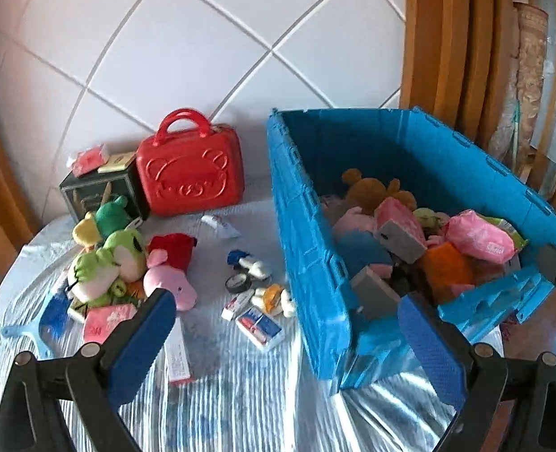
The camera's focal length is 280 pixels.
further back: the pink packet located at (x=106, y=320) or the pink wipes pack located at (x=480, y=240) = pink packet
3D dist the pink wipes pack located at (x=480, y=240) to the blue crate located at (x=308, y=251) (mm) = 291
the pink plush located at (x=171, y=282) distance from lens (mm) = 517
